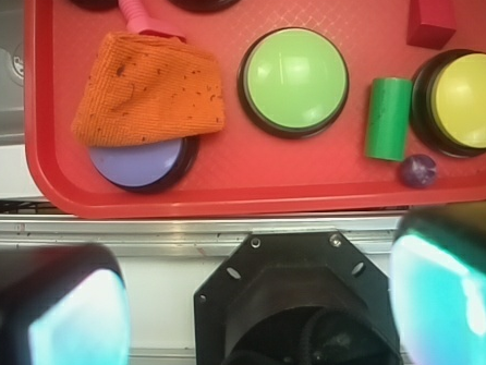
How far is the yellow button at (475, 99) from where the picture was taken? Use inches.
Maybe 10.1 in.
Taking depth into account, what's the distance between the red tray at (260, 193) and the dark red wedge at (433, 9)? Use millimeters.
It's about 197 mm.
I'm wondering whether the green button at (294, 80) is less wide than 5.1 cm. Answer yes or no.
No.
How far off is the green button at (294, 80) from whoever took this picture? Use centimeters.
I'd estimate 26.6 cm.
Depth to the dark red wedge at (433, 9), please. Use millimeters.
The depth is 273 mm.
